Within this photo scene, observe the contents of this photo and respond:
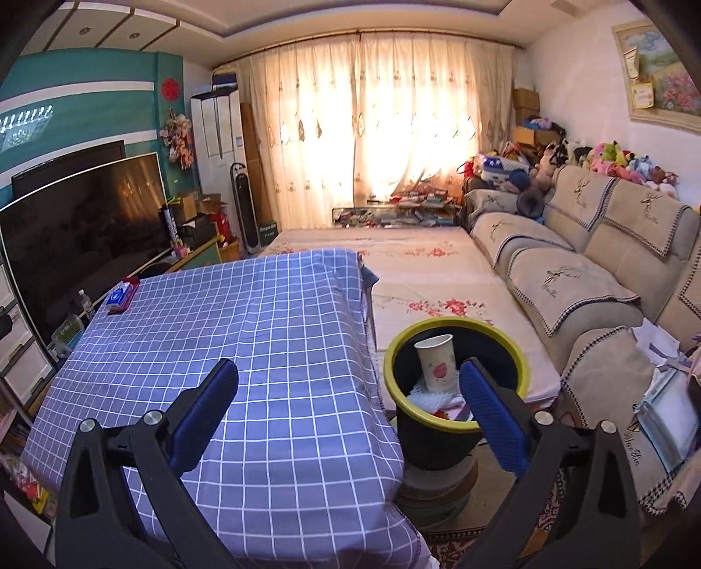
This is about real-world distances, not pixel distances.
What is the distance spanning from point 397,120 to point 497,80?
4.118 feet

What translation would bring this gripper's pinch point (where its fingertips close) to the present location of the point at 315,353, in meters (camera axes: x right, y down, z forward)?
(-0.046, 0.055, 0.228)

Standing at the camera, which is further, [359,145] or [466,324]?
[359,145]

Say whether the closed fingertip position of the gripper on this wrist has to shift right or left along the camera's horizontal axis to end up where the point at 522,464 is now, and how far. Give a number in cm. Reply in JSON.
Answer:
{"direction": "right", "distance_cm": 4.9}

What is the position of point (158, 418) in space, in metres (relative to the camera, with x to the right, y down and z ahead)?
(-0.059, 0.041, 0.061)

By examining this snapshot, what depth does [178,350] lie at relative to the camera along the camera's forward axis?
1.209 feet

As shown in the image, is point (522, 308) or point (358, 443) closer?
point (358, 443)

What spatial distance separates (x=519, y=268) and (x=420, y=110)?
2009 millimetres

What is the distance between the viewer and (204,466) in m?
0.20

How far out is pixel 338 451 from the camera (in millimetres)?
229

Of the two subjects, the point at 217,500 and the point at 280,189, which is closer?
the point at 217,500

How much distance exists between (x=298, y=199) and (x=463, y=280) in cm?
206.4

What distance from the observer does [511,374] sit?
36.6cm

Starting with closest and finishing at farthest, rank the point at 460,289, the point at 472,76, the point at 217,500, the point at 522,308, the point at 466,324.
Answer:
the point at 217,500, the point at 466,324, the point at 522,308, the point at 460,289, the point at 472,76

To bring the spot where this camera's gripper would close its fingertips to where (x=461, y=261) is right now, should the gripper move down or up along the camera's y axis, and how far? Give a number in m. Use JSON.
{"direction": "up", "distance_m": 0.212}

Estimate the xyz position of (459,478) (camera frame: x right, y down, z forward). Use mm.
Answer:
(228, 393, 413)

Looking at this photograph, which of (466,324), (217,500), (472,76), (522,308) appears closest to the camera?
(217,500)

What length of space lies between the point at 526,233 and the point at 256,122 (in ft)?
9.28

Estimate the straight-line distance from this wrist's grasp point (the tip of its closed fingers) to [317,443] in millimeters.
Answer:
167

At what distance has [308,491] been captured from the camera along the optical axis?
19.1cm

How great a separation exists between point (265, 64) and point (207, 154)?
1.25 metres

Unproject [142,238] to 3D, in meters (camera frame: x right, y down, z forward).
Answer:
(-1.581, -0.368, 1.604)

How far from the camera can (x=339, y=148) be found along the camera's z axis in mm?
2583

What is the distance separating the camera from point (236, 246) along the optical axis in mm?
2427

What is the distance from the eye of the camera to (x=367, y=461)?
0.22m

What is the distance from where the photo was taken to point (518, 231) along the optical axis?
1417mm

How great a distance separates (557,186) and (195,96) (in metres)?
3.33
